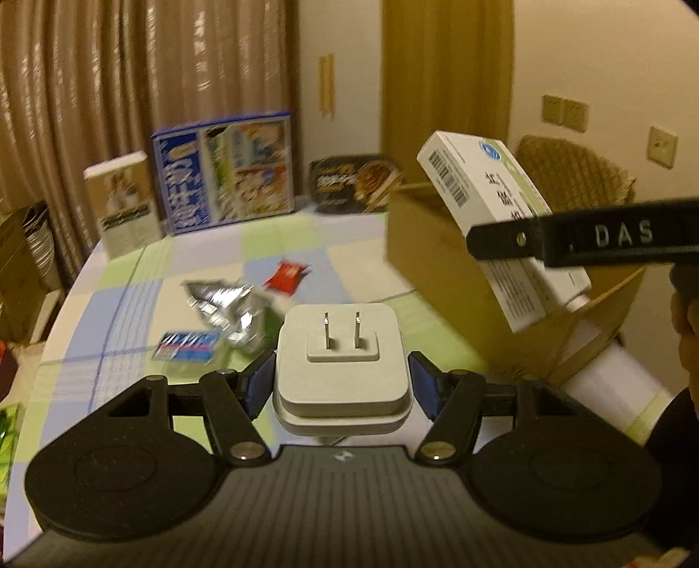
**For the point at x=384, y=216 and the point at x=292, y=49, whose distance to the camera is larger? Answer in a sentence.**
Of the point at x=384, y=216 and the point at x=292, y=49, the more remote from the camera is the point at x=292, y=49.

**Depth-wise, which is further back, the point at x=144, y=350 or the point at x=517, y=405? Answer in a sentence.**
For the point at x=144, y=350 versus the point at x=517, y=405, the deeper object is the point at x=144, y=350.

**For this image, determine the depth of the point at x=267, y=13. Answer in a sentence.**
From the look of it, the point at x=267, y=13 is 108.3 centimetres from the camera.

**I want the one farther from the camera, the point at x=582, y=340 or the point at x=412, y=273. Answer in a sentence.**
Given the point at x=582, y=340 and the point at x=412, y=273, the farther one from the lens is the point at x=412, y=273.

**What distance is there between the point at x=384, y=216 and the point at x=517, y=405? Reply in plain English.**
Straight-line distance, the point at x=384, y=216 to the point at x=517, y=405: 64.2 centimetres.

